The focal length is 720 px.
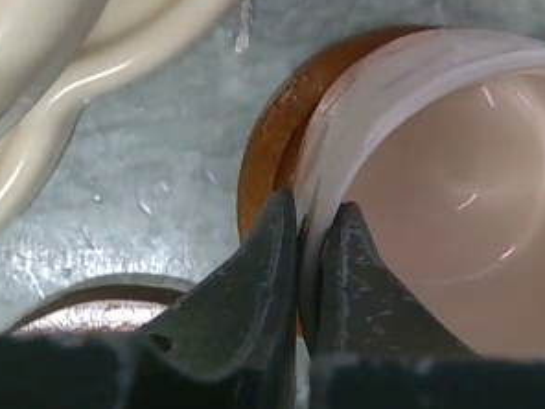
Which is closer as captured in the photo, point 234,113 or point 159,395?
point 159,395

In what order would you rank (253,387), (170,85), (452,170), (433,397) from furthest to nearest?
(170,85)
(452,170)
(253,387)
(433,397)

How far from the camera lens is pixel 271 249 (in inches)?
4.48

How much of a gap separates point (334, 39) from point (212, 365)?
0.531 feet

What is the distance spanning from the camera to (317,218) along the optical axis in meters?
0.128

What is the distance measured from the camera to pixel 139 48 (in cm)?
20.5

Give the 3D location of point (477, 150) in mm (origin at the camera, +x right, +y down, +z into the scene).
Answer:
(58, -15, 198)

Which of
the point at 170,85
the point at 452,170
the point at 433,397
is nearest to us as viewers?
the point at 433,397

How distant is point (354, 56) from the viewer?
208 millimetres

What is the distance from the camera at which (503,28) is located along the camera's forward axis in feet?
0.707

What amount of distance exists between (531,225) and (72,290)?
0.469 feet

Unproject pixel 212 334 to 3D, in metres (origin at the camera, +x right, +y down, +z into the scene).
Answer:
(-0.006, 0.014, 0.084)

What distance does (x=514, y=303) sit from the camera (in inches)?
7.39

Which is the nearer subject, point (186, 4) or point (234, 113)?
point (186, 4)

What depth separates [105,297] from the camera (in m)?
0.236

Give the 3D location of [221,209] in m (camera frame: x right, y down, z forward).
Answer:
(-0.015, 0.001, 0.232)

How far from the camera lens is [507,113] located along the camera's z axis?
0.192 m

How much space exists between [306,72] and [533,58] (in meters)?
0.100

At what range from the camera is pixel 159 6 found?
8.10 inches

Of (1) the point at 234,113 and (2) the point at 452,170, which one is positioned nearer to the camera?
(2) the point at 452,170

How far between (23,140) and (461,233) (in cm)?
12.7

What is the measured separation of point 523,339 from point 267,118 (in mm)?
95

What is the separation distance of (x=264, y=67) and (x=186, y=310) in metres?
0.140
